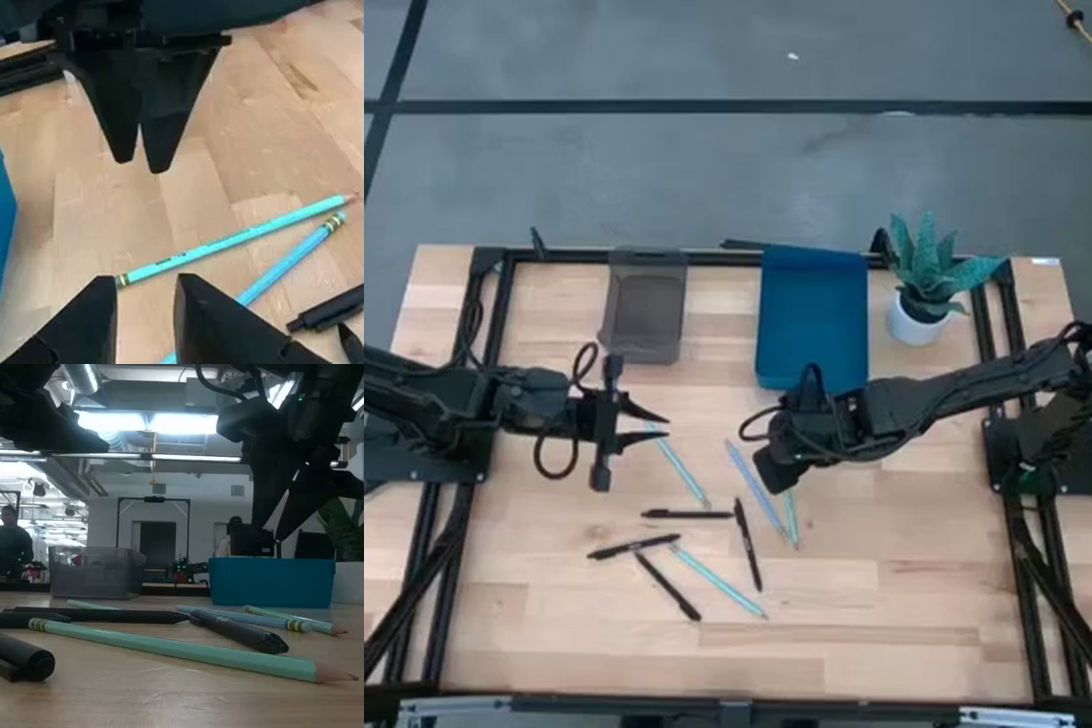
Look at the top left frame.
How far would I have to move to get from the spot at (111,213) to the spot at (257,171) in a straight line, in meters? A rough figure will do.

0.12 meters

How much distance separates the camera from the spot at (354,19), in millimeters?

586 millimeters

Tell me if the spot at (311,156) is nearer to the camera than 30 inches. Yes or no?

yes

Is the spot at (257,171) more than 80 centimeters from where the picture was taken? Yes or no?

no

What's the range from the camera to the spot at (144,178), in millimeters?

435 millimeters

